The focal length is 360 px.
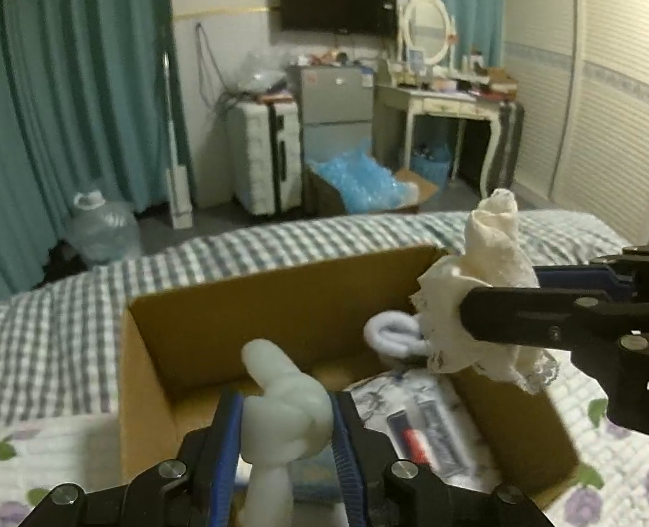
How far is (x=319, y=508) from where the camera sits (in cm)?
15.4

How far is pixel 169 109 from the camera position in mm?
1690

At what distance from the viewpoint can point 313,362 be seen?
28.5cm

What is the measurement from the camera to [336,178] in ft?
4.971

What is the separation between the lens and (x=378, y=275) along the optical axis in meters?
0.247

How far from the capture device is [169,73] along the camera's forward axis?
1.611 metres

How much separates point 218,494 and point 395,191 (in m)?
1.547

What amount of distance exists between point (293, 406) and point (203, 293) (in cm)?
12.4

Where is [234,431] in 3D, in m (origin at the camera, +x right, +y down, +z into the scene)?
(-0.024, 0.045, 0.086)

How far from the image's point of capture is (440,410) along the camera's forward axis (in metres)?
0.207

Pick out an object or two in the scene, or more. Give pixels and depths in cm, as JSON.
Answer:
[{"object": "knotted pale white sock", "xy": [285, 410], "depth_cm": 9.6}, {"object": "rolled white sock", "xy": [392, 334], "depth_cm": 24.2}, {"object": "open cardboard box", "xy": [227, 323], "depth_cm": 22.2}]

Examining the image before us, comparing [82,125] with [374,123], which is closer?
[82,125]

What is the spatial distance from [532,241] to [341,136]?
1.431 meters

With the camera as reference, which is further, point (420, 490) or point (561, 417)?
point (561, 417)

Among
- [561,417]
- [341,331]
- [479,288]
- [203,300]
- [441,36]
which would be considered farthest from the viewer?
[441,36]

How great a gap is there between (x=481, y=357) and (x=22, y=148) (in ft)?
6.921

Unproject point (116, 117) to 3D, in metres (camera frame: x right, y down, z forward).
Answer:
(-1.078, -0.833, 1.591)

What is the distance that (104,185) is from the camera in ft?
5.655
